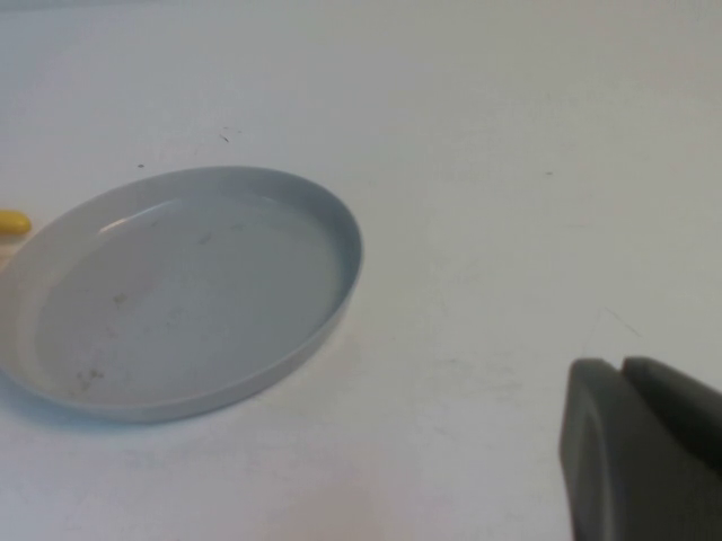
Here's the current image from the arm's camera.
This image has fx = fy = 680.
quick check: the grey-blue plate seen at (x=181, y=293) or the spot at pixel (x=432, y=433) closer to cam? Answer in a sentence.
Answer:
That's the spot at pixel (x=432, y=433).
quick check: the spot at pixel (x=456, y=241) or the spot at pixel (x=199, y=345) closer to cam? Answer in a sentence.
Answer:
That's the spot at pixel (x=199, y=345).
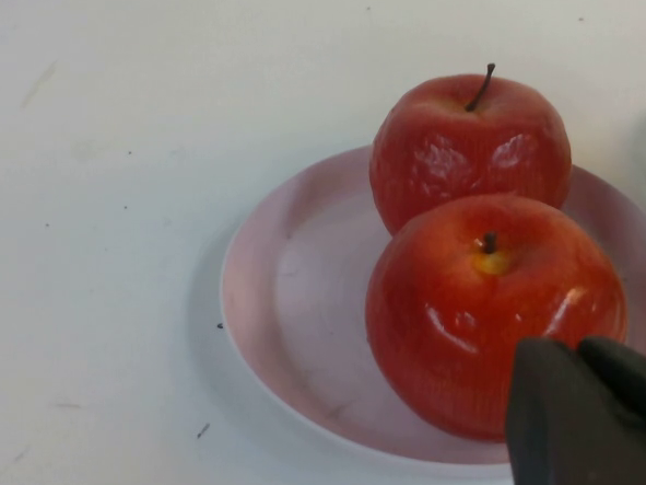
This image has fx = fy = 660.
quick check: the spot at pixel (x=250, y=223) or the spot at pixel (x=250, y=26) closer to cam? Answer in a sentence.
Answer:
That's the spot at pixel (x=250, y=223).
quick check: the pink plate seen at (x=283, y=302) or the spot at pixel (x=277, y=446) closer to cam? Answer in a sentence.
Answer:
That's the spot at pixel (x=277, y=446).
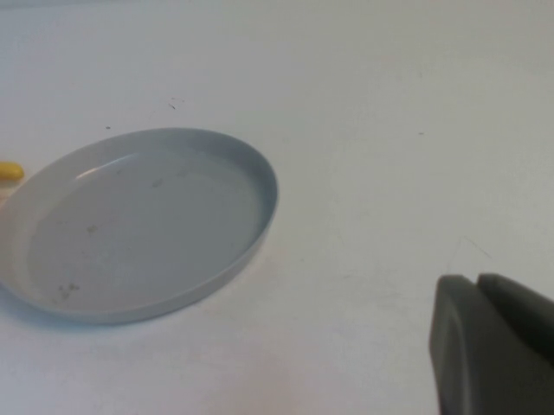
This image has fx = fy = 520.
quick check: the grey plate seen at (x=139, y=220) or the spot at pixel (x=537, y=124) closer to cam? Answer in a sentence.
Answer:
That's the grey plate seen at (x=139, y=220).
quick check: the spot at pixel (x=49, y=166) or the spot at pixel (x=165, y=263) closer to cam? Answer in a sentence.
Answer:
That's the spot at pixel (x=165, y=263).
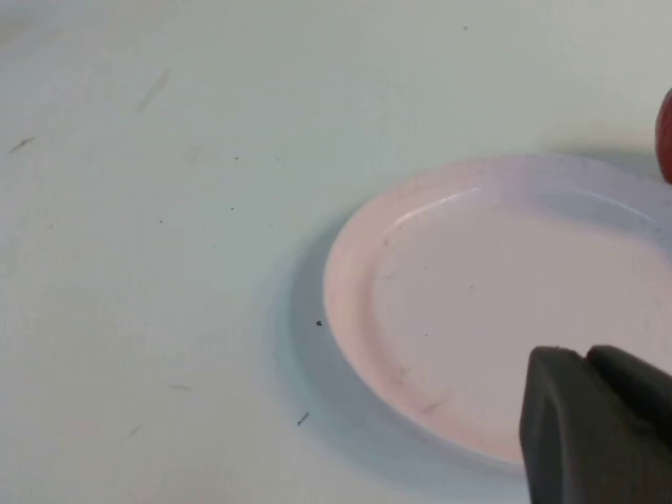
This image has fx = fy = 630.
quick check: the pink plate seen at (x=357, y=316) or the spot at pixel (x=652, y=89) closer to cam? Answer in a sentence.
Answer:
That's the pink plate seen at (x=357, y=316).
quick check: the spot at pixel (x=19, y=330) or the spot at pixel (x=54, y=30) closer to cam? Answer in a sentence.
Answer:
That's the spot at pixel (x=19, y=330).
